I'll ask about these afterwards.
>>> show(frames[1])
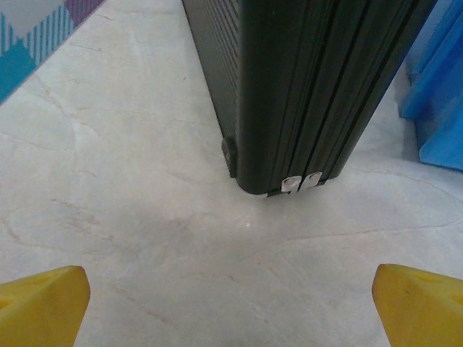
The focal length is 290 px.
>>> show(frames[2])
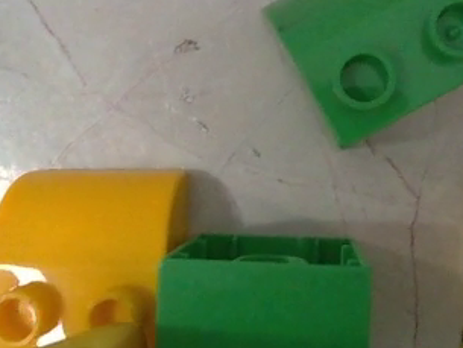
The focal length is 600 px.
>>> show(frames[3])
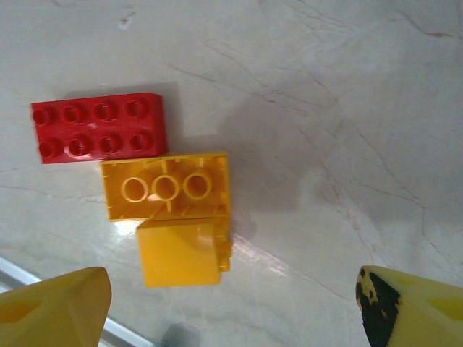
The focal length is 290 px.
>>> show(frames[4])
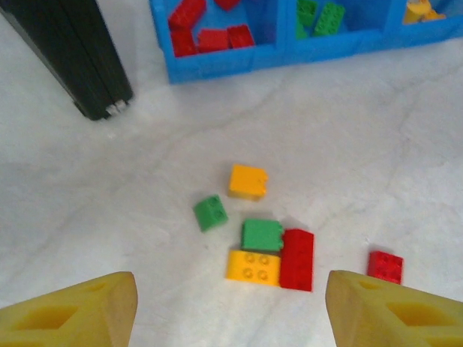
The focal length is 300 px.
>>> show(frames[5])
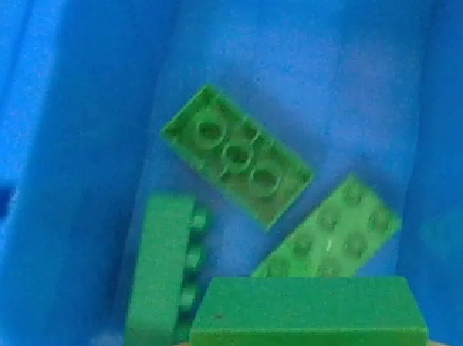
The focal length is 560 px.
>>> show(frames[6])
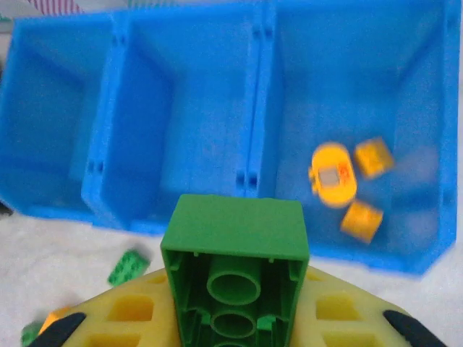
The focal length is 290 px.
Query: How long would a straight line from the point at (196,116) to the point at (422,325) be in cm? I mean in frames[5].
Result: 19.2
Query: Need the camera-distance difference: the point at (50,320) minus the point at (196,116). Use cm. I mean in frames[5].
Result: -6.3
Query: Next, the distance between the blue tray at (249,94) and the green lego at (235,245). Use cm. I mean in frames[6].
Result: 20.9
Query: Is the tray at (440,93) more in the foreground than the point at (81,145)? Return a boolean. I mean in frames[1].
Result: true
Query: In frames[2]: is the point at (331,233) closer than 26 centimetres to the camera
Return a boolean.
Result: true
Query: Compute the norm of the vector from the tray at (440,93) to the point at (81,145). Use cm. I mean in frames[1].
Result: 24.8
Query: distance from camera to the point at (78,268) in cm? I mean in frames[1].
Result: 8.9
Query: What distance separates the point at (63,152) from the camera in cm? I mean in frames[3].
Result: 15.0
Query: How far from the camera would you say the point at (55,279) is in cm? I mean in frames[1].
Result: 7.8
